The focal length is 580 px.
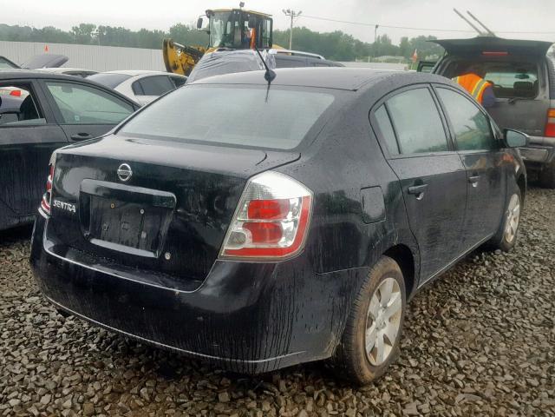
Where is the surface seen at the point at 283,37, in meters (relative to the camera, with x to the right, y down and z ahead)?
(0.75, -22.58, 76.69)

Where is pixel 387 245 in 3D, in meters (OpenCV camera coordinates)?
(0.53, 0.18, 2.80)

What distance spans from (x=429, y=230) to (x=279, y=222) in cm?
128

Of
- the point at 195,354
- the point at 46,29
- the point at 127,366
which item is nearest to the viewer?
the point at 195,354

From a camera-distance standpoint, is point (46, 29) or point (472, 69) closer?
point (472, 69)

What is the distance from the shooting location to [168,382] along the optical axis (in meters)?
2.87

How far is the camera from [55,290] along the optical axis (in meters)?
2.77

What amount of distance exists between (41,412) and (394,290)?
70.0 inches

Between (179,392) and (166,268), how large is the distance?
2.37 feet

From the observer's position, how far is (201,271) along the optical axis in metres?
2.36

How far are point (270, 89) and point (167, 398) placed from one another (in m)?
1.71

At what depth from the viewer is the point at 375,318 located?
9.32 feet

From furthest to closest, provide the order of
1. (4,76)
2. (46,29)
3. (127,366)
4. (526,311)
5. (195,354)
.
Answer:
(46,29), (4,76), (526,311), (127,366), (195,354)

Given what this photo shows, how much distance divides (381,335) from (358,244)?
0.59m

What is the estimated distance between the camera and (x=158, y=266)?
2451 millimetres

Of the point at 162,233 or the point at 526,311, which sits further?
the point at 526,311

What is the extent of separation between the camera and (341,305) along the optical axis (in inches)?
101

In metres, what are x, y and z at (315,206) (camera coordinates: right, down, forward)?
(0.16, -0.01, 2.41)

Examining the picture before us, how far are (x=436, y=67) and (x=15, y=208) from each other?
613 cm

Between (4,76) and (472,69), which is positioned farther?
(472,69)

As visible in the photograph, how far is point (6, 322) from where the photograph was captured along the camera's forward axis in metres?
3.48

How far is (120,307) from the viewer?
8.21 feet

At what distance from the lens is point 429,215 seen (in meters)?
3.24
